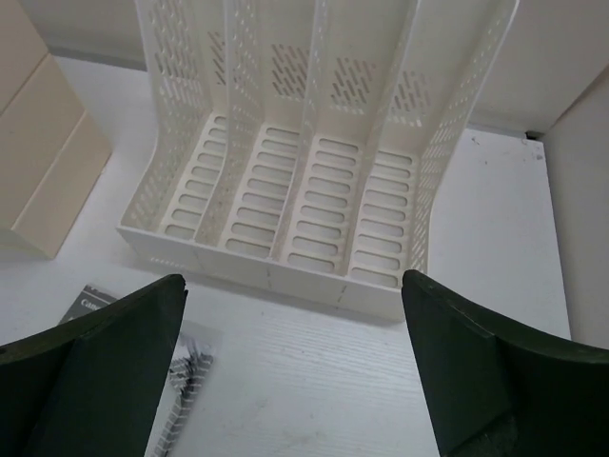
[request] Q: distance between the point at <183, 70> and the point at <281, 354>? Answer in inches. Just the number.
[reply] 13.5
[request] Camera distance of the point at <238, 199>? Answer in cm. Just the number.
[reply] 49.6
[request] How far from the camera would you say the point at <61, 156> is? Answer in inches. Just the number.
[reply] 16.7
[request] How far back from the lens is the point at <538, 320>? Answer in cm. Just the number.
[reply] 45.2
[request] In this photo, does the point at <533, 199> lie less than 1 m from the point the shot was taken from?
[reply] yes
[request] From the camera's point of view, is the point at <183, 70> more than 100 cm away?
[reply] no
